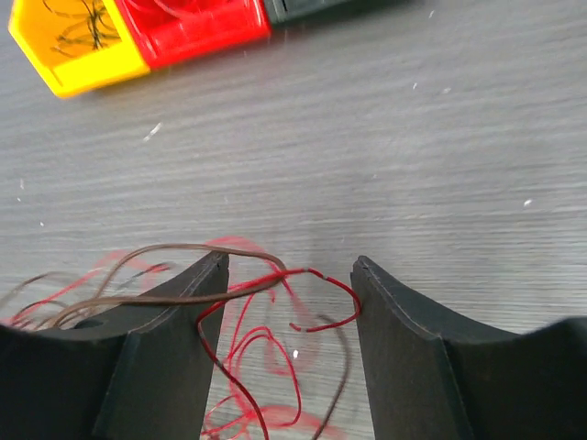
- With 40 cm more along my pointing direction, would I still be short of the red bin located at (171, 31)?
- no
- How far in front of the tool tip does the yellow bin located at (78, 43) sit along the tool axis, ignoring sideways offset?
- 29 cm
- Right or left: which way to slide the gripper toward the yellow bin located at (78, 43)?
- left
- Does reaching the red bin located at (171, 31) mean moving the hand left or right?
- left
